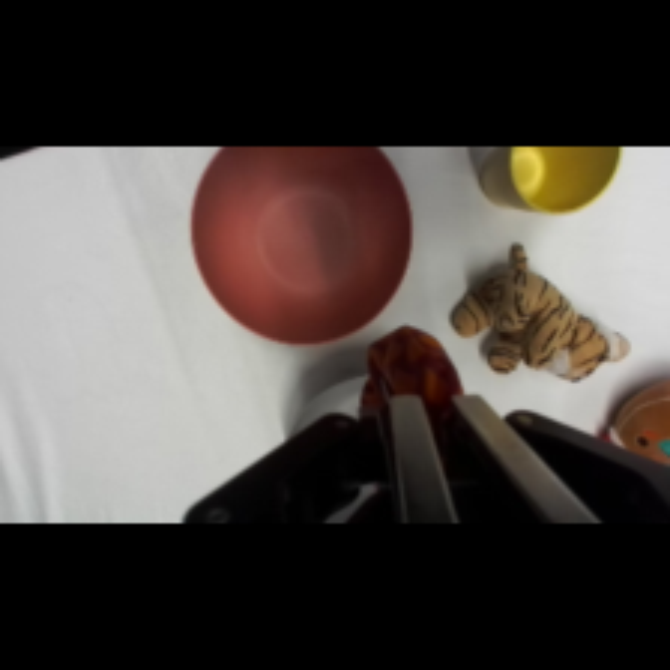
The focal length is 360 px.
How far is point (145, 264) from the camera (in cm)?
34.8
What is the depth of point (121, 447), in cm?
39.5
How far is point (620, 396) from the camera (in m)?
0.382
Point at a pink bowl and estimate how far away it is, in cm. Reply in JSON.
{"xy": [300, 240], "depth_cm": 34.1}
